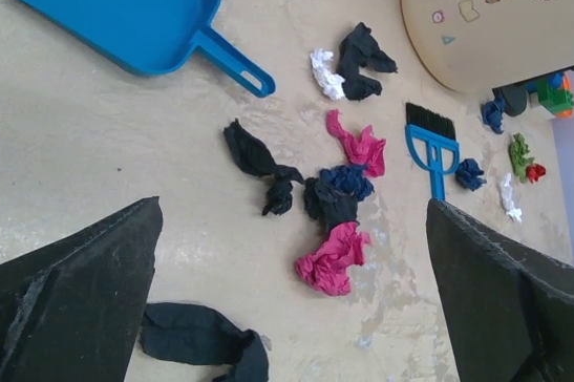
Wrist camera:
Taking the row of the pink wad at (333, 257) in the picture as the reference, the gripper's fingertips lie above it.
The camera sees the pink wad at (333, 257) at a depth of 37cm.
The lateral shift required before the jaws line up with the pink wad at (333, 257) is 2cm to the right.
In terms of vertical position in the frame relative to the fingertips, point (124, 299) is further down.
